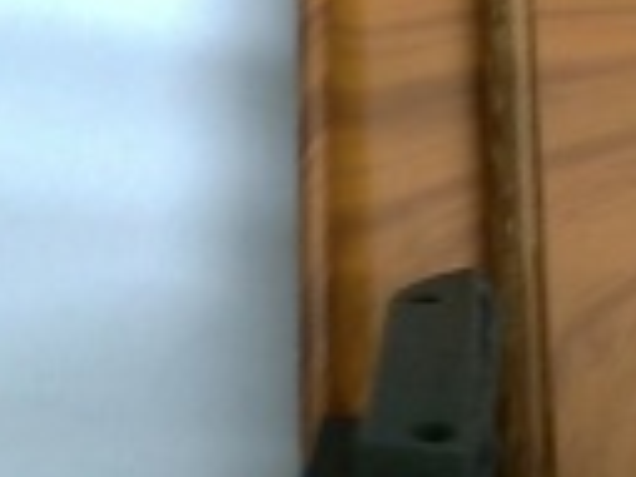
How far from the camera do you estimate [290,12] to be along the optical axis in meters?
0.136

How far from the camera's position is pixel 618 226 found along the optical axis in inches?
5.08

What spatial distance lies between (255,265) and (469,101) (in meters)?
0.033

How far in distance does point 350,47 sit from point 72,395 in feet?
0.168

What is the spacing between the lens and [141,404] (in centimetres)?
11.5

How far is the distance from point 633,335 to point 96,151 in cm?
6.4

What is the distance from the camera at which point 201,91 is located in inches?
5.09

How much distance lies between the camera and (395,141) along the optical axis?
0.129m

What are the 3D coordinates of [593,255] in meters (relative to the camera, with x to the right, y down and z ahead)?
(0.033, 0.002, 0.127)

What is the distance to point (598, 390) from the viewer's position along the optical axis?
12.0cm

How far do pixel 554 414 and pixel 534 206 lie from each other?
0.025 metres

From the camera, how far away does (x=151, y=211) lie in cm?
12.3

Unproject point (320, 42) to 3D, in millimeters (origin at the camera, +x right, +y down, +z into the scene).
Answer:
(1, -20, 119)

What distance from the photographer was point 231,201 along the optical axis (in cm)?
12.5

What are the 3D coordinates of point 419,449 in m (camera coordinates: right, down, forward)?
(0.007, 0.015, 0.076)

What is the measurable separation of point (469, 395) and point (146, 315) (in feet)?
0.151

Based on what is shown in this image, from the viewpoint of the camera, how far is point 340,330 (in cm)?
11.7
